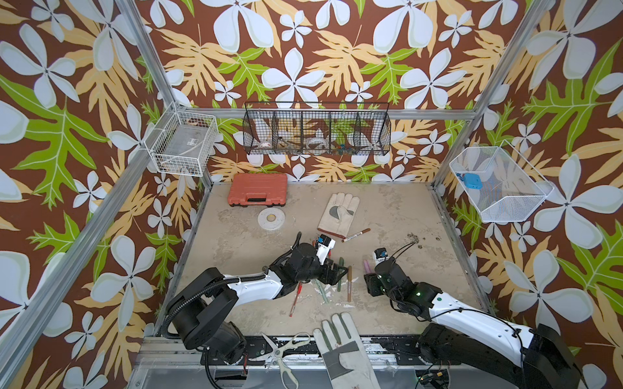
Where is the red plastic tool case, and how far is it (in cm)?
(247, 189), 116.0 cm
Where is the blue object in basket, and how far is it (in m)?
(471, 181), 0.872 m
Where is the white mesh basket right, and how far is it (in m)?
(502, 187), 0.827 m
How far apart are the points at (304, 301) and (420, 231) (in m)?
0.59
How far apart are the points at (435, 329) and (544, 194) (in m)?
0.49
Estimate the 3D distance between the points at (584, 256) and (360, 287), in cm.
59.6
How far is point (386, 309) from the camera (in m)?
0.84
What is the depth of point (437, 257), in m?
0.97
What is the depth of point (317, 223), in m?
1.07
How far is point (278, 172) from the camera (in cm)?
120.9
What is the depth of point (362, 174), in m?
1.23
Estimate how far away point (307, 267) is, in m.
0.69
